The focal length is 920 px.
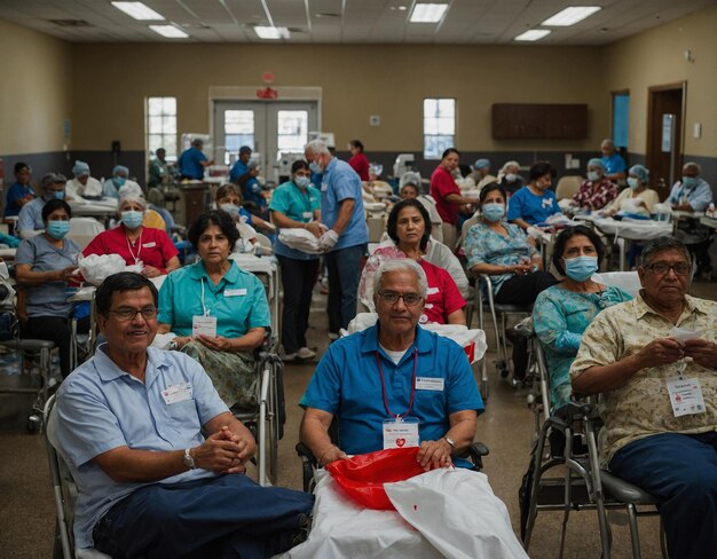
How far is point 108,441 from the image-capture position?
8.23 feet

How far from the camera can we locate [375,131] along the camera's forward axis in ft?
59.8

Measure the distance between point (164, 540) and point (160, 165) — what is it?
13.1 metres

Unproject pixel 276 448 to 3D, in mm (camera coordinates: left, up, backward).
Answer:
(383, -790, -4309)

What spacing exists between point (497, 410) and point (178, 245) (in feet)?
11.3

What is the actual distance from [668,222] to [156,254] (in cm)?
529

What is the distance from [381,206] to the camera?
9.77 metres

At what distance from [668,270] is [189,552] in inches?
71.8

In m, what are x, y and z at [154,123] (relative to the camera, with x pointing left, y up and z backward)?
(4.07, 3.12, -18.36)

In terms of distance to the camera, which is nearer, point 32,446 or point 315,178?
point 32,446

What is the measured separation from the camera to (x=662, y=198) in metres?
15.1

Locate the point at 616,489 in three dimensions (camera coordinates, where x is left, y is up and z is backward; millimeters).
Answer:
(-798, -650, -2848)

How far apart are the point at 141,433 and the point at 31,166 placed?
46.1 ft

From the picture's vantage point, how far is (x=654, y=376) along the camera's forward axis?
120 inches

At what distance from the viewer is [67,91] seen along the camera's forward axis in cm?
1783

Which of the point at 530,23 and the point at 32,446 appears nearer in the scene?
the point at 32,446

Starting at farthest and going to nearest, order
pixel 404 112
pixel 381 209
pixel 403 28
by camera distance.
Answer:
pixel 404 112
pixel 403 28
pixel 381 209

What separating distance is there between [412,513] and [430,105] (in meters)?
16.6

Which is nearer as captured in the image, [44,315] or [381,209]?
[44,315]

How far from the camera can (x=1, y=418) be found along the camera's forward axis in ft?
17.8

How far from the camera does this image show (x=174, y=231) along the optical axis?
860cm

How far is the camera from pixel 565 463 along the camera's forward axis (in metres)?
3.20

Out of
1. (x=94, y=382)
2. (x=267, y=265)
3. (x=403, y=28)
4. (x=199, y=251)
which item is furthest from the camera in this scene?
(x=403, y=28)
